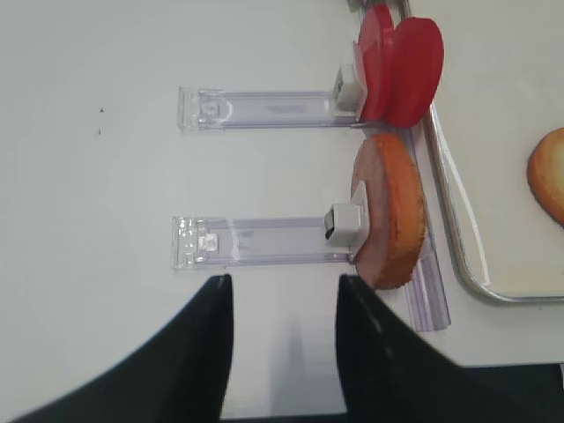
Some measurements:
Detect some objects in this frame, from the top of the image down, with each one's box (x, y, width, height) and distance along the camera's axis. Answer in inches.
metal tray: [398, 0, 166, 303], 13.5 in
red disc: [358, 4, 36, 118], 12.1 in
red disc: [385, 18, 59, 110], 11.5 in
clear plastic rail: [177, 87, 180, 45], 14.0 in
round brown cookie: [352, 134, 74, 155], 9.0 in
clear plastic rail: [172, 217, 177, 53], 12.1 in
clear plastic rail: [405, 234, 45, 97], 11.8 in

